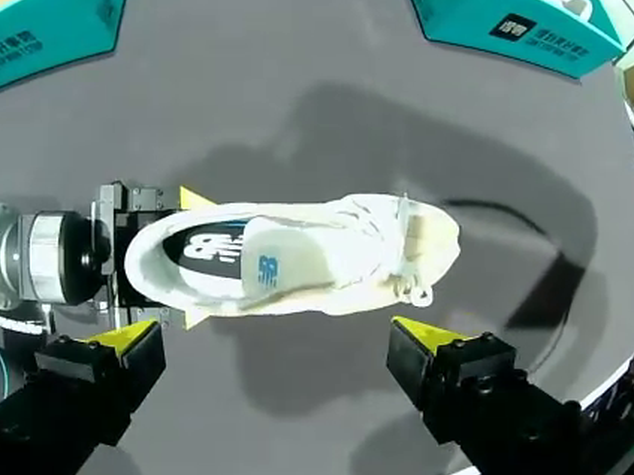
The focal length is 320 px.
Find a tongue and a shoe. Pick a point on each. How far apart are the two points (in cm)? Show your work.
Tongue: at (287, 256), depth: about 22.3 cm
Shoe: at (353, 254), depth: about 23.3 cm
Offset in the image plane: about 5.0 cm
Depth offset = 23.3 - 22.3 = 1.0 cm
Total distance = sqrt(offset in the image plane^2 + depth offset^2) = sqrt(5.0^2 + 1.0^2) = 5.1 cm
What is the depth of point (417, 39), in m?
0.333
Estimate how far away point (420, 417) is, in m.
0.295
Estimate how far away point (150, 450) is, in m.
0.286
